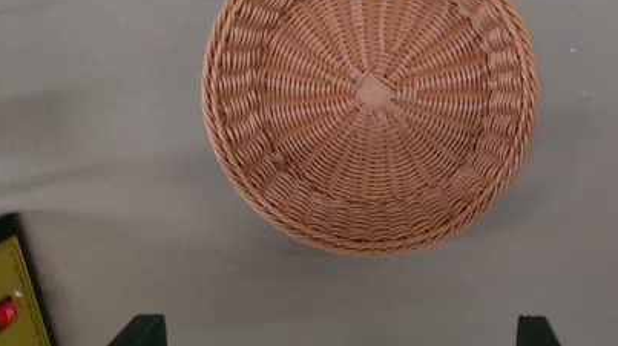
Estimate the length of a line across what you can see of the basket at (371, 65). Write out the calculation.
Actual size ≈ 28.8 cm
Opposite edges: (203, 88), (537, 88)
Size in pixels = 537 - 203 = 334 px
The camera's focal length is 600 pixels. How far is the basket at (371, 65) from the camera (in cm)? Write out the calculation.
Depth = focal length · actual size / size in pixels = 600 · 28.8 / 334 = 51.7 cm
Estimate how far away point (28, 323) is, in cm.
59.0
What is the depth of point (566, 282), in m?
0.61
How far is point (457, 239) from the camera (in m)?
0.60
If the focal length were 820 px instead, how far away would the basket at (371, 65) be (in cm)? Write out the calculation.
Depth = focal length · actual size / size in pixels = 820 · 28.8 / 334 = 70.7 cm
